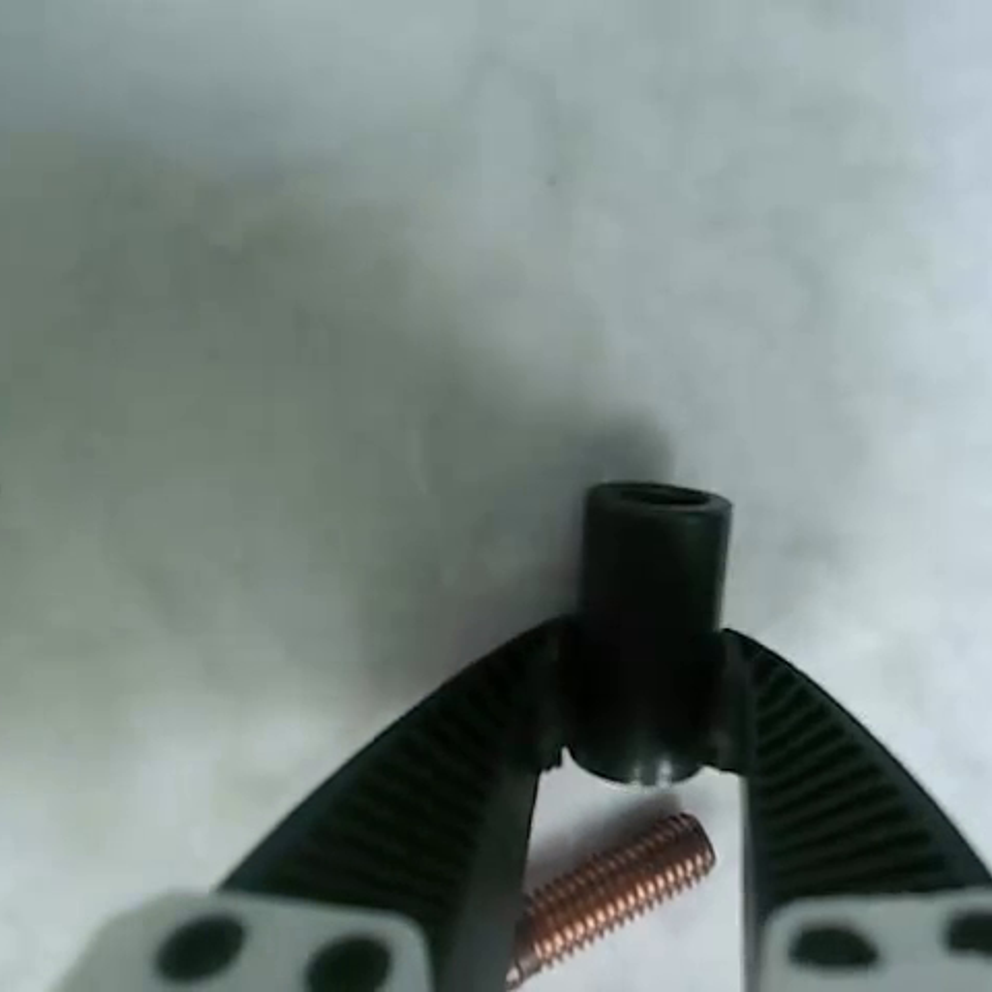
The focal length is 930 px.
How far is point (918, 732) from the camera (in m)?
0.163
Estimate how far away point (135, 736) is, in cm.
11.4
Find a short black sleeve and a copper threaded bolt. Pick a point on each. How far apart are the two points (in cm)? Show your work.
Short black sleeve: at (658, 565), depth ≈ 11.4 cm
Copper threaded bolt: at (608, 887), depth ≈ 13.3 cm
Offset across the image ≈ 4.8 cm
Depth offset = 13.3 - 11.4 = 1.9 cm
Distance = sqrt(offset across the image^2 + depth offset^2) = sqrt(4.8^2 + 1.9^2) = 5.2 cm
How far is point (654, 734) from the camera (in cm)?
11.8
